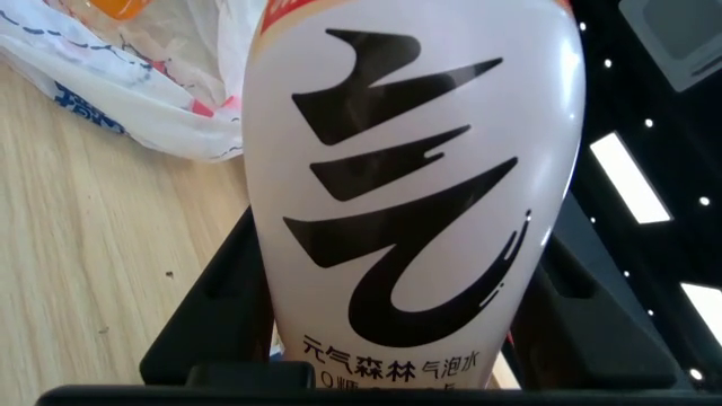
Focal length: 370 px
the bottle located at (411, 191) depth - 6.3 cm
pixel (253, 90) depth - 6.7 cm
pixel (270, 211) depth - 7.2 cm
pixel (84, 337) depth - 16.7 cm
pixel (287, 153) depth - 6.5 cm
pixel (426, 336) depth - 7.5 cm
